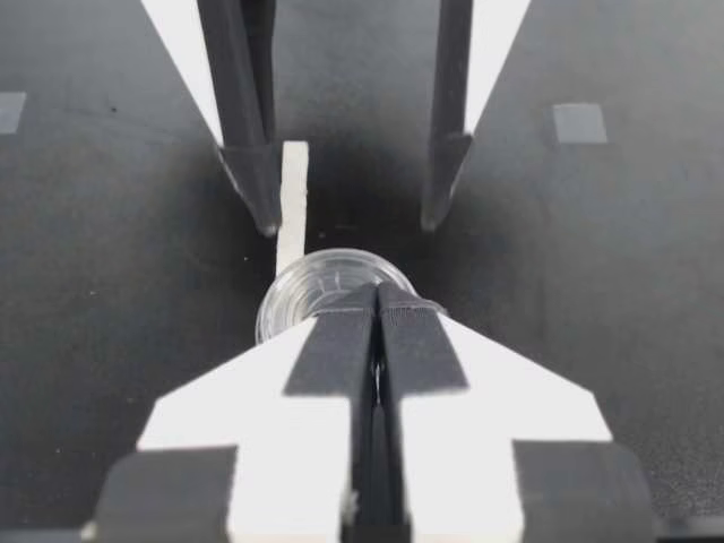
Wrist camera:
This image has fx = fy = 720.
Comparing how far pixel 601,186 and pixel 239,148 are from the camera, the farther is pixel 601,186.
From pixel 93,453 to pixel 286,234 it is 88mm.
The distance from the camera to pixel 93,453 is 205mm.
The photo places pixel 576,77 at a depth of 277mm.
Pixel 93,274 appears at a camera distance of 231mm.
Relative to the camera, pixel 286,234 sits at a depth of 240mm.
